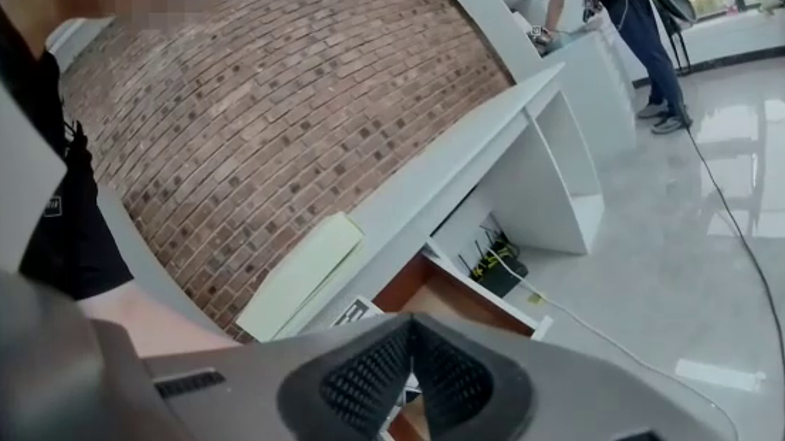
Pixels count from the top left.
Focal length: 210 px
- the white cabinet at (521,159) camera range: 74 centimeters
